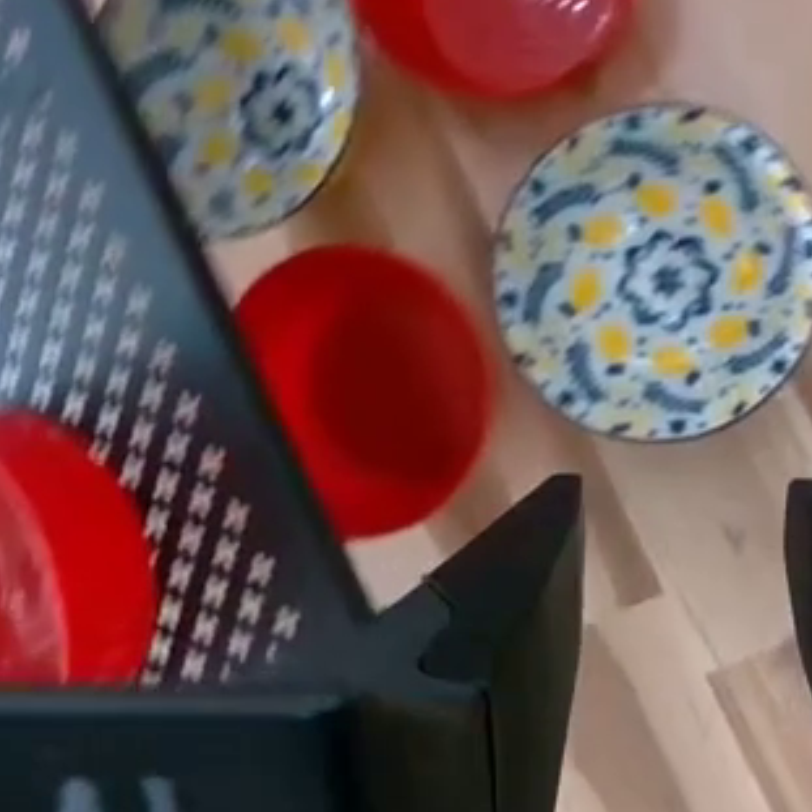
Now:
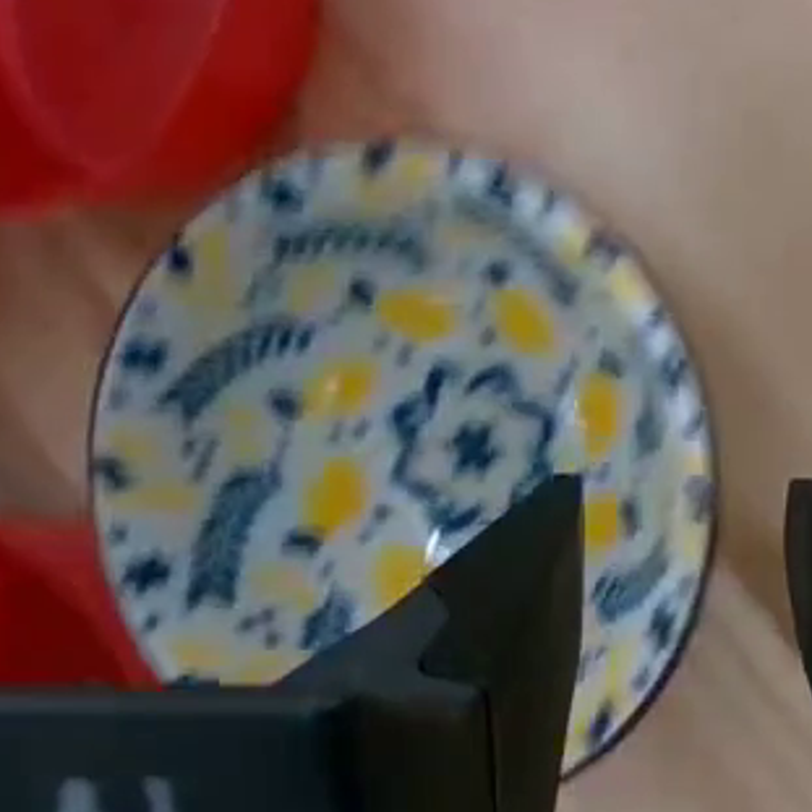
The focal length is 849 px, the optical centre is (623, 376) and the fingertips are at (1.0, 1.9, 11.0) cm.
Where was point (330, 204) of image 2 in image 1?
[652, 133]
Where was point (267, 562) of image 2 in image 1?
[551, 314]
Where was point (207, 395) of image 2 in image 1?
[549, 215]
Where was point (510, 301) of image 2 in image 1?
[712, 203]
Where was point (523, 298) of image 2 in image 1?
[721, 203]
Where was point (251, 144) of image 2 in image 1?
[569, 87]
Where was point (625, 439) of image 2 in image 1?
[760, 288]
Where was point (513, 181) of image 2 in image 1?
[760, 141]
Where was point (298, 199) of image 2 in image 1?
[640, 127]
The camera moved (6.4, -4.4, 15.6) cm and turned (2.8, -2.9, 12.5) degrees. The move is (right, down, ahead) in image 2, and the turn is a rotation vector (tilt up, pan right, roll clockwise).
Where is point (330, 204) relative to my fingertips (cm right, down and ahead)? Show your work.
Match in image 1: (652, 133)
Lens distortion: small
Without the rotation = (652, 133) rotated by (-2.8, 2.9, -12.5) degrees = (646, 172)
Disparity in x = 646 - 330 = 316 px
Pixels from centre = 646 - 623 = 23 px
Depth = (focal length * move right - pixels from centre * move ahead) / disparity = (849 * 6.4 - 23 * 15.6) / 316 = (5433.6 - 358.8) / 316 = 5074.8 / 316 = 16.1 cm
Right of the camera = (x - centre x) * depth / focal length = (330 - 623) * 16.1 / 849 = -5.6 cm
Down from the camera = (y - centre y) * depth / focal length = (204 - 376) * 16.1 / 849 = -3.3 cm
From the fingertips = (right, down, depth) - fingertips = (-5.6, -3.3, 16.1) - (1.0, 1.9, 11.0) = (-6.6, -5.2, 5.1) cm
Between the fingers? no
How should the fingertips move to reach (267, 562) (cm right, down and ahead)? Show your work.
Match in image 1: (551, 314)
Lens distortion: small
Without the rotation = (551, 314) rotated by (-2.8, 2.9, -12.5) degrees = (587, 368)
Disparity in x = 587 - 267 = 320 px
Pixels from centre = 587 - 623 = -36 px
Depth = (focal length * move right - pixels from centre * move ahead) / disparity = (849 * 6.4 - (-36) * 15.6) / 320 = (5433.6 - (-561.6)) / 320 = 5995.2 / 320 = 18.7 cm
Right of the camera = (x - centre x) * depth / focal length = (267 - 623) * 18.7 / 849 = -7.8 cm
Down from the camera = (y - centre y) * depth / focal length = (562 - 376) * 18.7 / 849 = 4.1 cm
From the fingertips = (right, down, depth) - fingertips = (-7.8, 4.1, 18.7) - (1.0, 1.9, 11.0) = (-8.8, 2.2, 7.7) cm
Between the fingers? no
